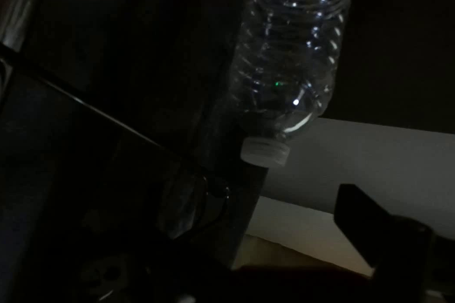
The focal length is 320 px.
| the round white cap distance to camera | 17.9 centimeters. |
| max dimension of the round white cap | 2.6 centimeters. |
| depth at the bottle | 17.9 centimeters. |
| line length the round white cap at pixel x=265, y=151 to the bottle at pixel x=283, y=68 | 4.8 centimeters. |
